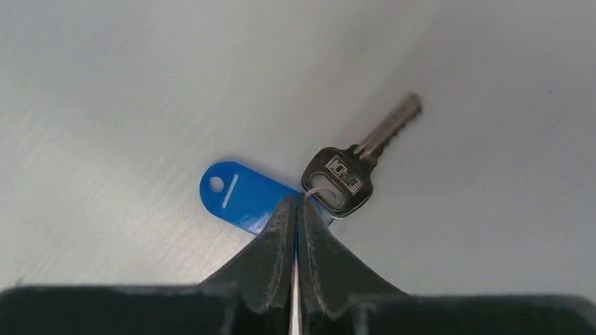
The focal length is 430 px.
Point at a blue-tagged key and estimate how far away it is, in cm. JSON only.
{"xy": [242, 195], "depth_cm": 16.5}
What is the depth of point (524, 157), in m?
0.154
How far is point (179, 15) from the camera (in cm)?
16.0
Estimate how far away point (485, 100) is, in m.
0.153
